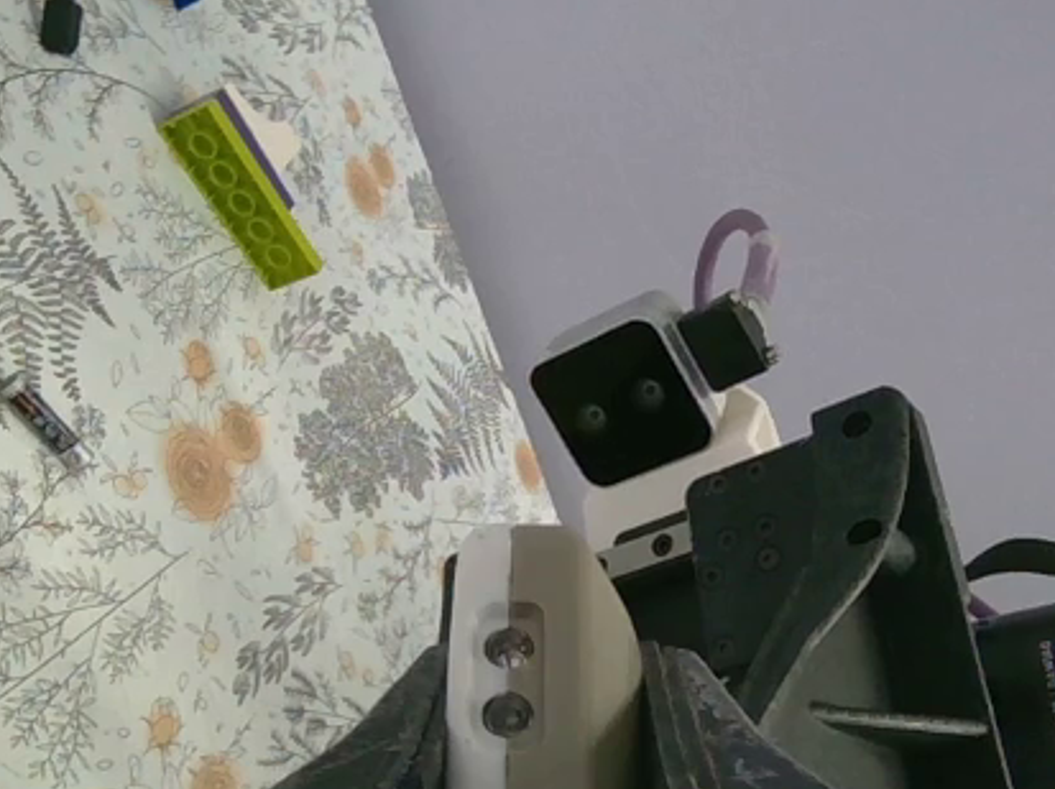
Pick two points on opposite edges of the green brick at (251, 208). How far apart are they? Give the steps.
True span: about 9.6 cm
Edges: (184, 111), (301, 279)
Apparent span = sqrt((301 - 184)^2 + (279 - 111)^2) = 205 px
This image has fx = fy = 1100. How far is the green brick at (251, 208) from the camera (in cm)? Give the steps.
Depth = focal length * true span / apparent span = 1100 * 9.6 / 205 = 51.5 cm
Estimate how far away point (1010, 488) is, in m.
0.794
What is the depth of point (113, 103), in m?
0.499
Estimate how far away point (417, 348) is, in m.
0.720
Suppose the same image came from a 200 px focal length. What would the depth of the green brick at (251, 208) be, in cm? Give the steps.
Depth = focal length * true span / apparent span = 200 * 9.6 / 205 = 9.4 cm
